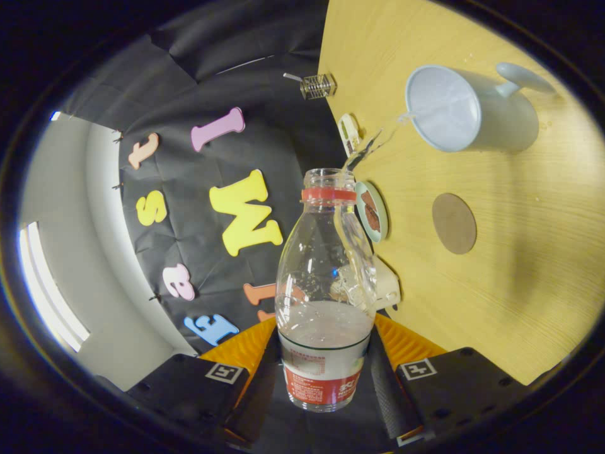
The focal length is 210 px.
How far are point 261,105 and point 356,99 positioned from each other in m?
0.56

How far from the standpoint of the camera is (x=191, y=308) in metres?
1.03

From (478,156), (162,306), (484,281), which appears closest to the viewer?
(478,156)

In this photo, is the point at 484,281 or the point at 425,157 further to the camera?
the point at 425,157

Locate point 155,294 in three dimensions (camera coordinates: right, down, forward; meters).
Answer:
(-1.019, 0.508, 1.075)

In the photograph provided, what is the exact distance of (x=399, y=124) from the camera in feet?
0.97

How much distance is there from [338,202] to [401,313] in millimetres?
639

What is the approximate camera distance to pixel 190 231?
3.104ft

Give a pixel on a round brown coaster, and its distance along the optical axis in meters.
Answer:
(454, 222), 0.240 meters

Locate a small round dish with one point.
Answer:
[372, 211]

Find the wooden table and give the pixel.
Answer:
(529,265)

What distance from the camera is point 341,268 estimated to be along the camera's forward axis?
0.10 metres

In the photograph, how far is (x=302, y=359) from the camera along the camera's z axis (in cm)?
9.3

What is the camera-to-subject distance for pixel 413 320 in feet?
1.53

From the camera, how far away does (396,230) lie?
0.48 metres

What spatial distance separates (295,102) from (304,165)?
359 millimetres

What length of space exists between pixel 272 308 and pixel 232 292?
0.23 metres

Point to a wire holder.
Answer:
(318,86)

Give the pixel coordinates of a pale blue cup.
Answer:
[457,107]

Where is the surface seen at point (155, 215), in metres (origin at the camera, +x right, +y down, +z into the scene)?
(-0.852, -0.087, 0.975)

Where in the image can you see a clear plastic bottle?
[324, 284]

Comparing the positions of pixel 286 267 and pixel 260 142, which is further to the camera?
pixel 260 142

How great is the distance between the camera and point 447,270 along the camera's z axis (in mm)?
282
